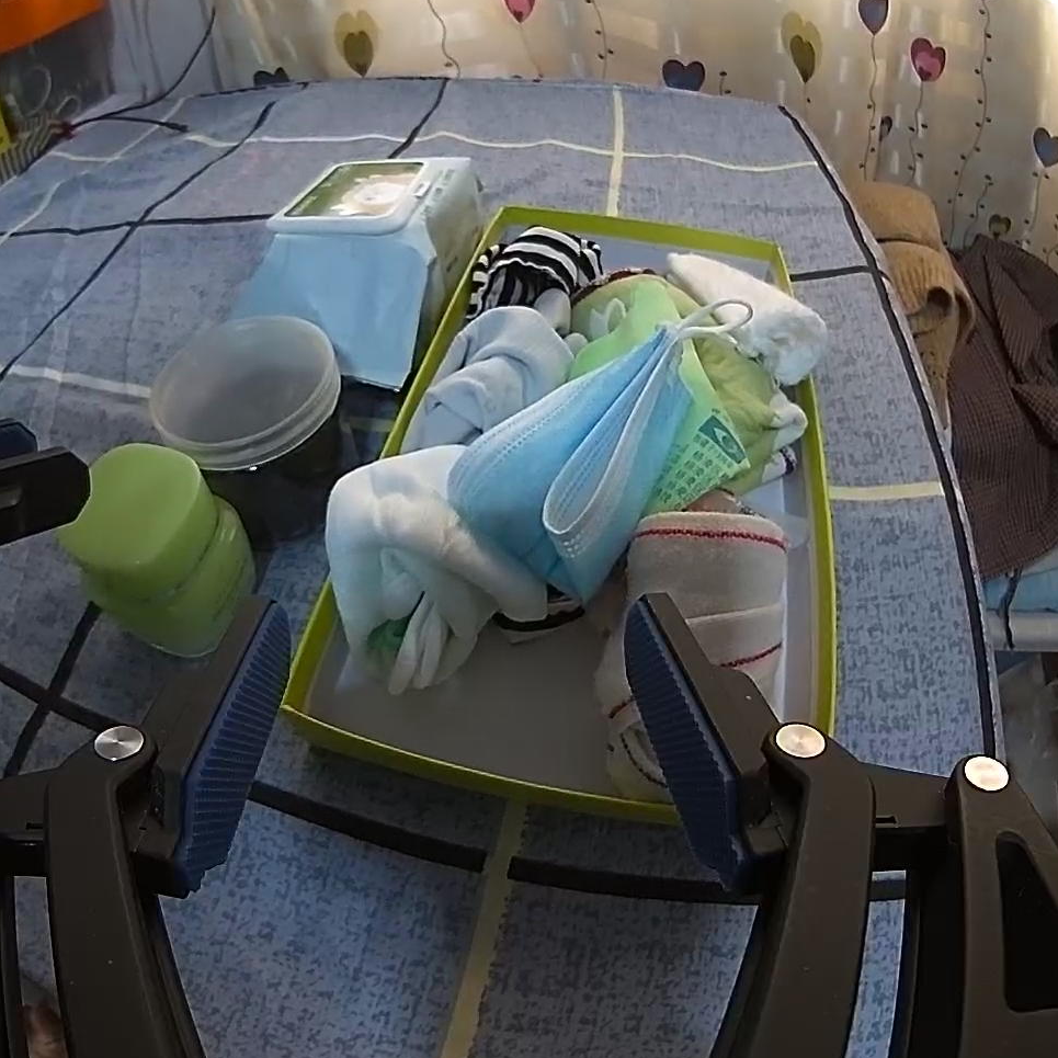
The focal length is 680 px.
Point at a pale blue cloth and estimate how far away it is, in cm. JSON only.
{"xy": [412, 555], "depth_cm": 18.6}
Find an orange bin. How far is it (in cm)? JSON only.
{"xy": [18, 7], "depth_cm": 56.1}
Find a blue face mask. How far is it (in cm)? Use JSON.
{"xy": [566, 456], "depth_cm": 18.9}
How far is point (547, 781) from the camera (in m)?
0.177
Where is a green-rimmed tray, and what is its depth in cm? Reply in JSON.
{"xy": [826, 566], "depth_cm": 19.0}
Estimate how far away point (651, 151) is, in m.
0.477
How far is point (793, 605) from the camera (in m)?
0.194
